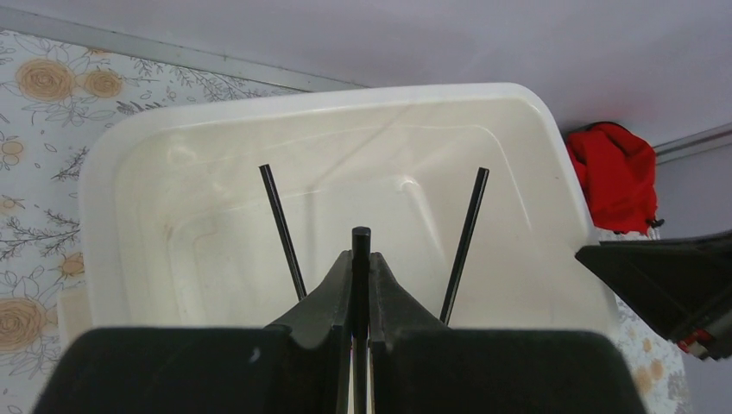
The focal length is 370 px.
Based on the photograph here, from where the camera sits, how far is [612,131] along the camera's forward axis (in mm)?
570

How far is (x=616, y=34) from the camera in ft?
1.213

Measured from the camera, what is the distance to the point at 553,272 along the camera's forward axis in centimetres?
32.8

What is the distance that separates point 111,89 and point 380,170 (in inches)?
10.51

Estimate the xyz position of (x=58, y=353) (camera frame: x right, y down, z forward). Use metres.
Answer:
(-0.240, 0.110, 0.284)

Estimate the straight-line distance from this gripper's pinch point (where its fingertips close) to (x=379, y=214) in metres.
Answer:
0.276

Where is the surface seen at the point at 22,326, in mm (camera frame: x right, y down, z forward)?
(-262, 88, 279)

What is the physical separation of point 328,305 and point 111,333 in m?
0.058

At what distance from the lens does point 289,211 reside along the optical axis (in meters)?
0.382

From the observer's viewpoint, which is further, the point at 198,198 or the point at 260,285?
the point at 260,285

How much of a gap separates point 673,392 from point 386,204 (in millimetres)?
573

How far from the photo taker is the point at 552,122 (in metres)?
0.312

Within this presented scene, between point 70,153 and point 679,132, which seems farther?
point 679,132

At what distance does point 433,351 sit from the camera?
3.2 cm

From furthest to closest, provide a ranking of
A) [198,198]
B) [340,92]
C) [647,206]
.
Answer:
[647,206]
[198,198]
[340,92]

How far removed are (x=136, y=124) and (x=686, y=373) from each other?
83.2 centimetres

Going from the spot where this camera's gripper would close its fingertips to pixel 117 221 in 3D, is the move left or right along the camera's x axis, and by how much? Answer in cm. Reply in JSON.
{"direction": "left", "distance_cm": 11.2}

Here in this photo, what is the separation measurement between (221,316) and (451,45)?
1.152 feet

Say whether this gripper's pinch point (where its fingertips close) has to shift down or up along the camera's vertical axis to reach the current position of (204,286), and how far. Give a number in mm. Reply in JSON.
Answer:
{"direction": "down", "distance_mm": 50}

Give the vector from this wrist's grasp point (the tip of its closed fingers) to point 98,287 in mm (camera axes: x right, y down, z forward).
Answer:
(-113, 14, 8)

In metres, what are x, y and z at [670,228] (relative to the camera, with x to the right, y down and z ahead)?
(0.568, 0.034, 0.689)

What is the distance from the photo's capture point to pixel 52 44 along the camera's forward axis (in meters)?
0.323

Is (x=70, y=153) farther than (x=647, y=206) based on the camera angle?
No

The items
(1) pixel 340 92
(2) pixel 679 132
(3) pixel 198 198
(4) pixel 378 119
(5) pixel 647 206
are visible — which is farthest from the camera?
(2) pixel 679 132

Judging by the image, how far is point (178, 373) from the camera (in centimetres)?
3.1

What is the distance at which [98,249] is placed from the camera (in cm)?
16.0

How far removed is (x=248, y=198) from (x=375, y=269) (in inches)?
10.54
